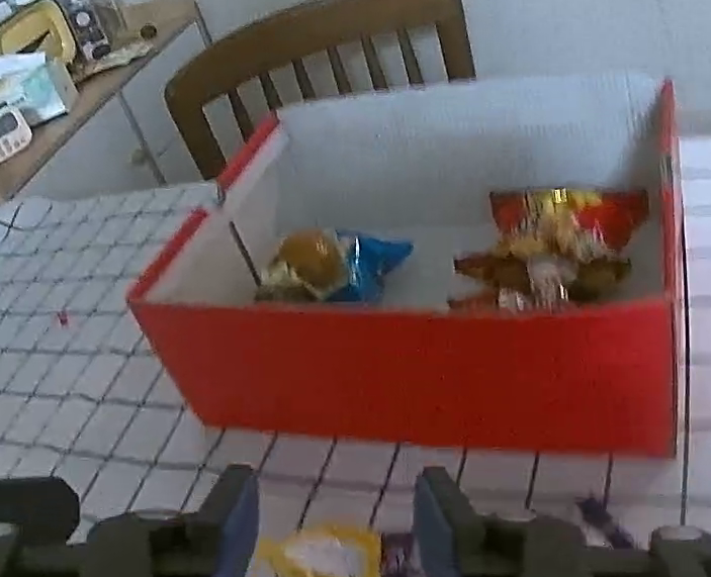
Operator: how far apart pixel (627, 200) and the yellow packet at (331, 576)
Robot: 0.288m
Operator: Which sits in front relative to the camera, pixel (204, 108) or the yellow packet at (331, 576)?
Robot: the yellow packet at (331, 576)
Operator: Q: distance between pixel (15, 229) and pixel (179, 362)?
Robot: 0.486m
Operator: Is pixel (547, 106) less than 0.2m away from where the picture was taken?
Robot: no
